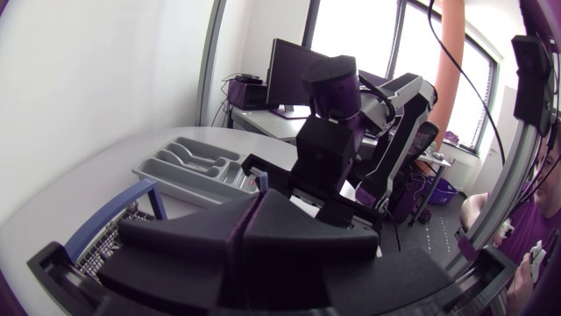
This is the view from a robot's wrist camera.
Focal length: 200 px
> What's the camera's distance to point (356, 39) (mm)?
2021mm.
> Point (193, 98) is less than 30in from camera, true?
no
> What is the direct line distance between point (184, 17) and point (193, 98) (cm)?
I get 58.2cm.
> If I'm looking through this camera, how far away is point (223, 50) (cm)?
Maybe 157.1cm.
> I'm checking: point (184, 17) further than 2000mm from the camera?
no
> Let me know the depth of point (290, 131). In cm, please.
122.5cm from the camera.
